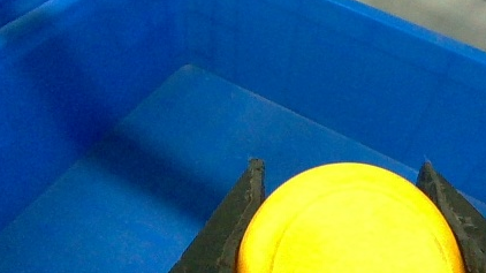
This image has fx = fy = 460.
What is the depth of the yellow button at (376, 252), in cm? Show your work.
True size ≈ 3.5 cm
Endpoints: (238, 252), (460, 252)
Size in pixels = 460 - 238 = 222 px
Distance from the camera = focal length · true size / size in pixels = 460 · 3.5 / 222 = 7.3 cm
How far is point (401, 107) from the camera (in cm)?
42.6
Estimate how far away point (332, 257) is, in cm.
7.0
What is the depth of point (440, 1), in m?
1.016
